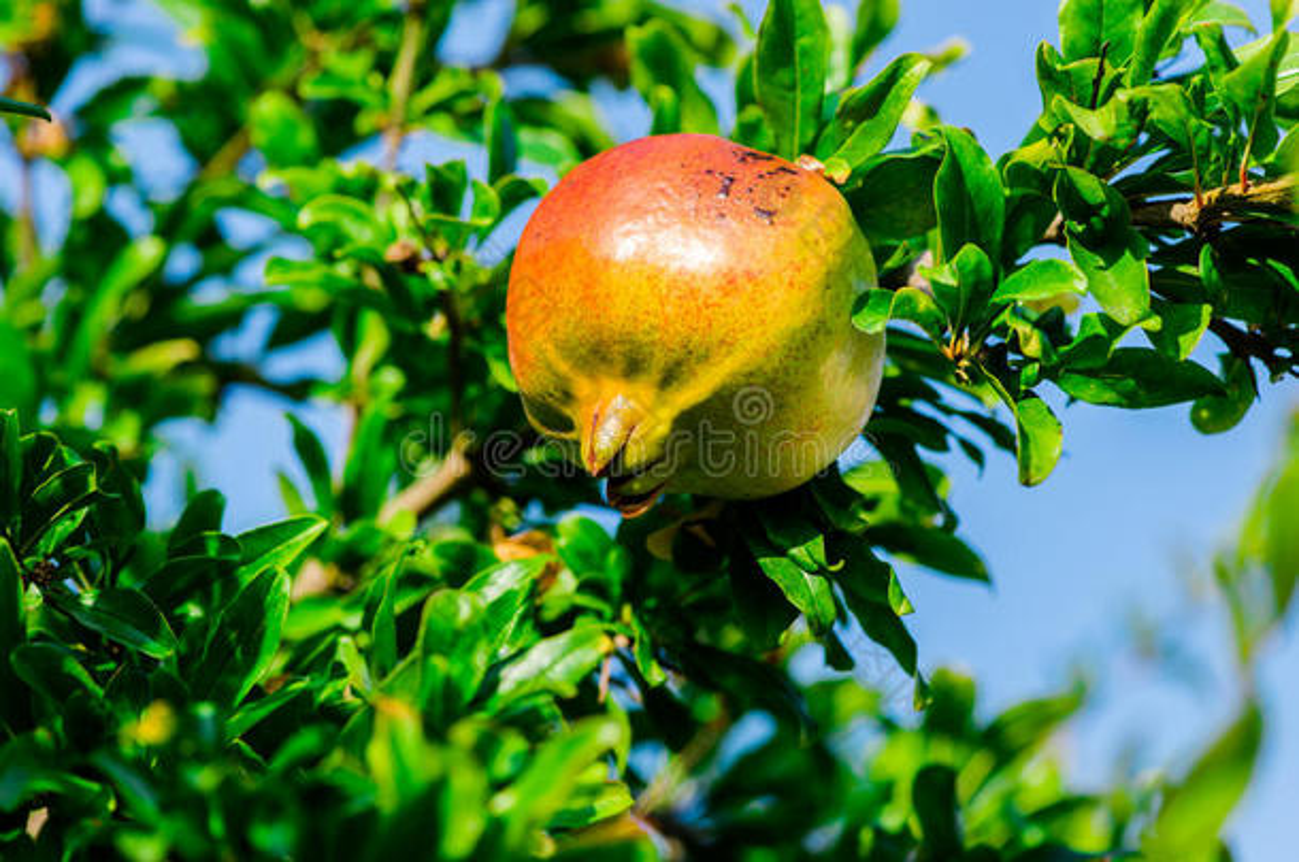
In this image, the depth of the brown twig at (431, 486) is roughly 55 centimeters.
The depth of the green leaf at (1140, 379) is 41 centimeters.
Looking through the camera, the ripe pomegranate is about 39 centimeters away.
The distance from the camera to pixel (1112, 39) is 42 centimeters.
